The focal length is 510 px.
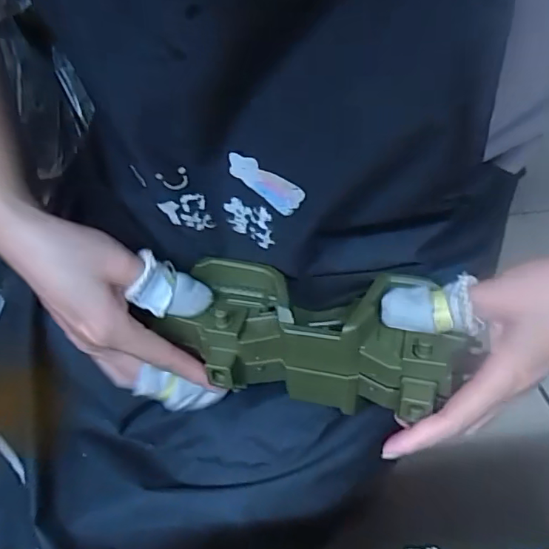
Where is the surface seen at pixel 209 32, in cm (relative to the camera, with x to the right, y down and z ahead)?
(-2.4, -9.2, 19.1)

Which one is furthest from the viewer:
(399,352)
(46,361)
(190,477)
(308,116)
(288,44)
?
(46,361)

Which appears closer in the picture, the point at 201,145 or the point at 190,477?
the point at 201,145

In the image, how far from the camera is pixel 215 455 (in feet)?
1.121

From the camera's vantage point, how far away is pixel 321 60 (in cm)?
19.4

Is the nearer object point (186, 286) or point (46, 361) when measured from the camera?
point (186, 286)

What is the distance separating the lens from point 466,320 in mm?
264

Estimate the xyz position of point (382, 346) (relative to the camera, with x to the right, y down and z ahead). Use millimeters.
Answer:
(60, 39, 284)

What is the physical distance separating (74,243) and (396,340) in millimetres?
189

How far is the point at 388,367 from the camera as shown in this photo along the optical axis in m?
0.279

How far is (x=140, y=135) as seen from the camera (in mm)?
249

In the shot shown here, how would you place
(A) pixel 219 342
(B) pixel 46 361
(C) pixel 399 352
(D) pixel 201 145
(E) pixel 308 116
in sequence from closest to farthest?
(E) pixel 308 116
(D) pixel 201 145
(C) pixel 399 352
(A) pixel 219 342
(B) pixel 46 361

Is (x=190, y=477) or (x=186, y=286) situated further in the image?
(x=190, y=477)

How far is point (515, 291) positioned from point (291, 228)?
119 mm

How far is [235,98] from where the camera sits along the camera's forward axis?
21.9 cm

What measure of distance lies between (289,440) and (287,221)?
151 mm

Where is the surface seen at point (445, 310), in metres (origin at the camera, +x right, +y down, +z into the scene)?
(0.090, 0.018, 0.271)

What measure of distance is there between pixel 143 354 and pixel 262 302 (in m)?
0.076

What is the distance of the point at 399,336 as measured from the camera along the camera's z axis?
286 mm

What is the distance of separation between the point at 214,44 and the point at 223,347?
0.173m

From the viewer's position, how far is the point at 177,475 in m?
0.348

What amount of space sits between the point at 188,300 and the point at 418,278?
0.437 feet

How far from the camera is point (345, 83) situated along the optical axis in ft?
0.661
